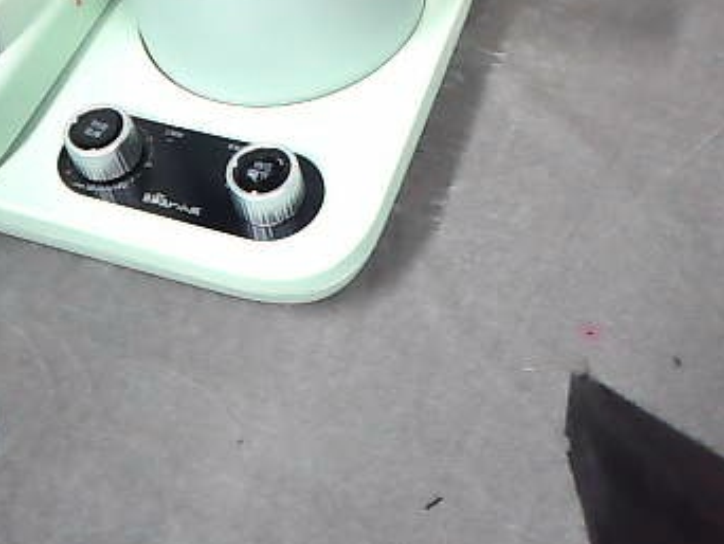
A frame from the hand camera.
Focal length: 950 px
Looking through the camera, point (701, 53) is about 524 millimetres away.
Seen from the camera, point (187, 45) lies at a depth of 432 millimetres.
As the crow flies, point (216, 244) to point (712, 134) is 259 millimetres.
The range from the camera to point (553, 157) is 496 millimetres.
